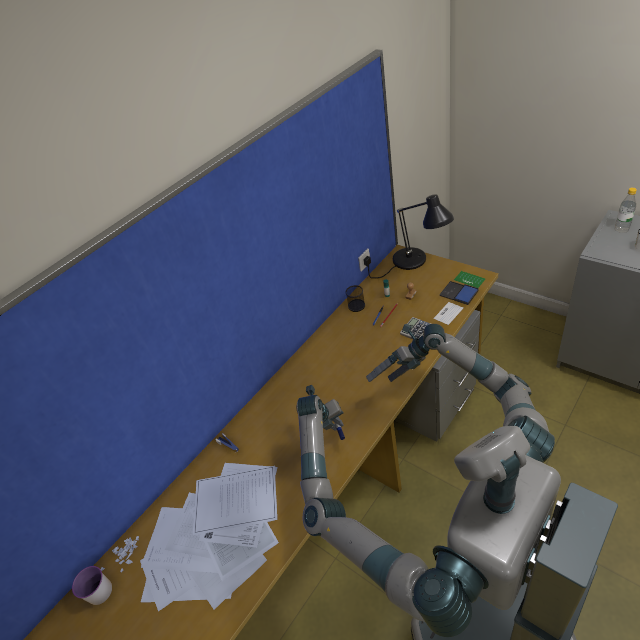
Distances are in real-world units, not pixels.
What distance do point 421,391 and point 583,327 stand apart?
90.1cm

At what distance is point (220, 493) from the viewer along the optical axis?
1877 mm

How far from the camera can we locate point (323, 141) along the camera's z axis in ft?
6.56

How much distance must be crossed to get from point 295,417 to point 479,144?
1821 mm

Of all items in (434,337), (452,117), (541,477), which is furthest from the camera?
(452,117)

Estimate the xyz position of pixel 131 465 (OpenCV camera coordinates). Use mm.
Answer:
(-638, 493, 1757)

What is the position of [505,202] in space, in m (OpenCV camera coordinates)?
(1.057, -0.669, 2.957)

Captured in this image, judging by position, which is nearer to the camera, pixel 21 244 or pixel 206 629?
pixel 21 244

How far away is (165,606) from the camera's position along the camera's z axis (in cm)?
162.6

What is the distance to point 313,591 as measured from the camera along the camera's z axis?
2298 millimetres

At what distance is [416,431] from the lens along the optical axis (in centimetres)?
278.5

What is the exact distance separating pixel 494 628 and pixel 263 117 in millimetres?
1969

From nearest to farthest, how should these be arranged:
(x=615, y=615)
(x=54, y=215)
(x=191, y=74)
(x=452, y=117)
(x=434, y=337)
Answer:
1. (x=54, y=215)
2. (x=191, y=74)
3. (x=434, y=337)
4. (x=615, y=615)
5. (x=452, y=117)

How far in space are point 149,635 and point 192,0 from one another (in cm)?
184.1

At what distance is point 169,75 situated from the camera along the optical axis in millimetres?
1430

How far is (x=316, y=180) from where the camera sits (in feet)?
6.71

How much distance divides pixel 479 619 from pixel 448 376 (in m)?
1.00

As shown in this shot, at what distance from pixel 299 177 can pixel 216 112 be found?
1.465 feet

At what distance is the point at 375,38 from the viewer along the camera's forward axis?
209.4cm

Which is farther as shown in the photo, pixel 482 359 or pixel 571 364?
pixel 571 364

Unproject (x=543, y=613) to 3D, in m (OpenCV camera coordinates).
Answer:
(0.515, 0.676, 1.196)

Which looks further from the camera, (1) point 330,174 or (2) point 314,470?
(1) point 330,174

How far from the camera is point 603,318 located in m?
2.51
